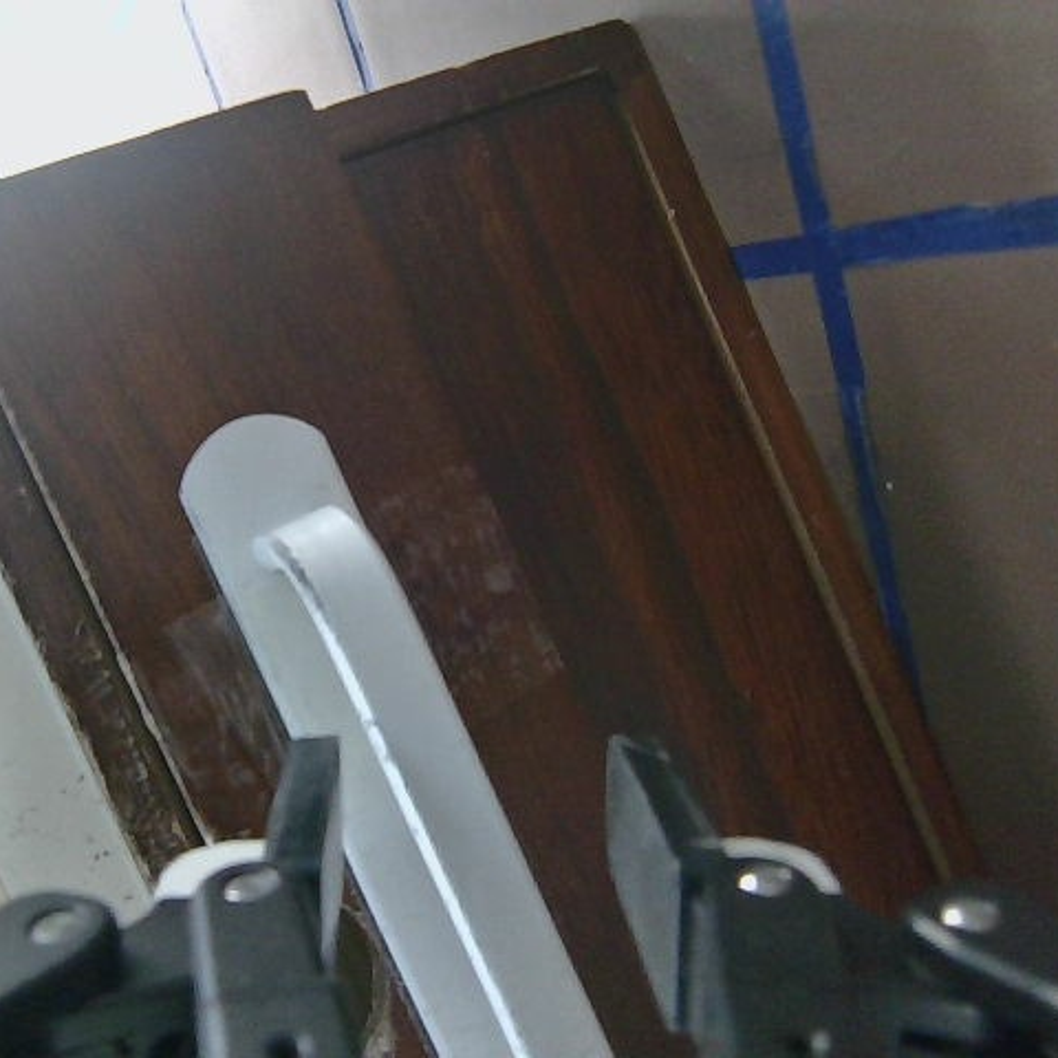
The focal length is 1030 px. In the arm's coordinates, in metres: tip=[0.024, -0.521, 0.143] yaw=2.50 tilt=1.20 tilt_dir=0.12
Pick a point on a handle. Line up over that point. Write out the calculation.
Handle: at (318, 600)
Spot straight below the gripper: (475, 775)
Offset right in the picture: about -0.028 m
Offset up in the picture: about 0.020 m
Picture right, in the arm's axes = (cos(yaw), sin(yaw)) = (cos(2.50), sin(2.50)) = (-0.801, 0.598)
Picture up, in the arm's axes = (-sin(yaw), cos(yaw)) = (-0.598, -0.801)
Move = offset right * picture right + offset up * picture up = -0.028 * (-0.801, 0.598) + 0.020 * (-0.598, -0.801) = (0.010, -0.033) m
New position = tip + move = (0.024, -0.521) + (0.010, -0.033) = (0.034, -0.554) m
Distance to move = sqrt(0.010^2 + (-0.033)^2) = 0.034 m
Lined up before moving (within 0.02 m)? 0.034 >= 0.02, so no
